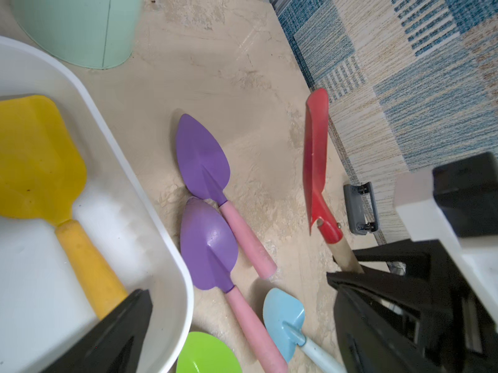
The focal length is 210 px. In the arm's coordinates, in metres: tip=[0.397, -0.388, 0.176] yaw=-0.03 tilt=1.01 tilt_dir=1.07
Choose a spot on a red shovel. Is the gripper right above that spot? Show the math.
Red shovel: pixel (341, 258)
Spot straight below the gripper: (167, 285)
Gap right in the picture ≈ 0.115 m
Gap up in the picture ≈ 0.020 m
Picture right, in the arm's axes = (cos(yaw), sin(yaw)) = (cos(-0.03), sin(-0.03)) = (1.000, -0.030)
Picture up, in the arm's axes = (-sin(yaw), cos(yaw)) = (0.030, 1.000)
Move = gap right · picture right + gap up · picture up = 0.115 · (1.000, -0.030) + 0.020 · (0.030, 1.000) = (0.116, 0.017) m
Goal = tip + move = (0.397, -0.388) + (0.116, 0.017) = (0.513, -0.371) m
Distance to move = √(0.116² + 0.017²) = 0.117 m
Lined up (within 0.02 m)? 0.117 ≥ 0.02, so no
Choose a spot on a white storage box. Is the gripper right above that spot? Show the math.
White storage box: pixel (24, 314)
Spot straight below the gripper: (167, 285)
Gap right in the picture ≈ -0.092 m
Gap up in the picture ≈ -0.017 m
Picture right, in the arm's axes = (cos(yaw), sin(yaw)) = (cos(-0.03), sin(-0.03)) = (1.000, -0.030)
Picture up, in the arm's axes = (-sin(yaw), cos(yaw)) = (0.030, 1.000)
Move = gap right · picture right + gap up · picture up = -0.092 · (1.000, -0.030) + (-0.017) · (0.030, 1.000) = (-0.093, -0.014) m
Goal = tip + move = (0.397, -0.388) + (-0.093, -0.014) = (0.304, -0.402) m
Distance to move = √((-0.093)² + (-0.014)²) = 0.094 m
Lined up (within 0.02 m)? 0.094 ≥ 0.02, so no
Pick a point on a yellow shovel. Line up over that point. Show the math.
Yellow shovel: pixel (20, 167)
Spot straight below the gripper: (167, 285)
Gap right in the picture ≈ -0.119 m
Gap up in the picture ≈ 0.081 m
Picture right, in the arm's axes = (cos(yaw), sin(yaw)) = (cos(-0.03), sin(-0.03)) = (1.000, -0.030)
Picture up, in the arm's axes = (-sin(yaw), cos(yaw)) = (0.030, 1.000)
Move = gap right · picture right + gap up · picture up = -0.119 · (1.000, -0.030) + 0.081 · (0.030, 1.000) = (-0.117, 0.085) m
Goal = tip + move = (0.397, -0.388) + (-0.117, 0.085) = (0.280, -0.303) m
Distance to move = √((-0.117)² + 0.085²) = 0.145 m
Lined up already (within 0.02 m)? 0.145 ≥ 0.02, so no
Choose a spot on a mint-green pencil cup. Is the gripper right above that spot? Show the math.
Mint-green pencil cup: pixel (84, 31)
Spot straight below the gripper: (167, 285)
Gap right in the picture ≈ -0.106 m
Gap up in the picture ≈ 0.200 m
Picture right, in the arm's axes = (cos(yaw), sin(yaw)) = (cos(-0.03), sin(-0.03)) = (1.000, -0.030)
Picture up, in the arm's axes = (-sin(yaw), cos(yaw)) = (0.030, 1.000)
Move = gap right · picture right + gap up · picture up = -0.106 · (1.000, -0.030) + 0.200 · (0.030, 1.000) = (-0.100, 0.203) m
Goal = tip + move = (0.397, -0.388) + (-0.100, 0.203) = (0.297, -0.185) m
Distance to move = √((-0.100)² + 0.203²) = 0.226 m
Lined up (within 0.02 m)? 0.226 ≥ 0.02, so no
